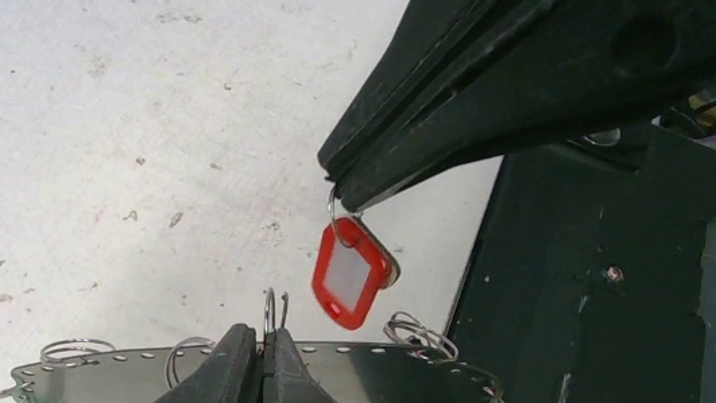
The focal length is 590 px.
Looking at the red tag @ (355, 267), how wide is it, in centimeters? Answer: 2.0 centimeters
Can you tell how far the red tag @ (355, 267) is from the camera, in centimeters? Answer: 15.6 centimeters
